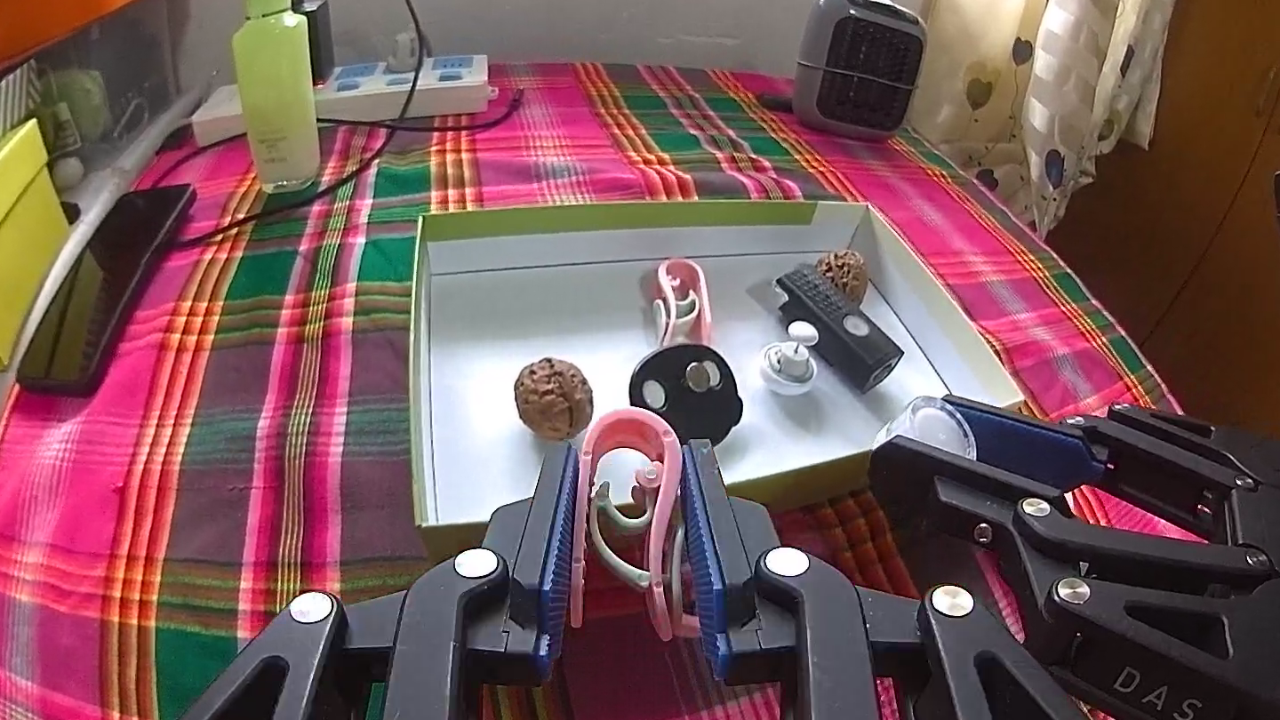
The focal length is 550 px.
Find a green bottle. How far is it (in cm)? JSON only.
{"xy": [269, 48], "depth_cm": 23.1}
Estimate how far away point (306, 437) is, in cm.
17.8
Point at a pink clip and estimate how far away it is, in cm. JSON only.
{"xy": [679, 305], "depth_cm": 23.6}
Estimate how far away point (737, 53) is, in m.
0.615
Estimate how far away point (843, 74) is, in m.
0.409
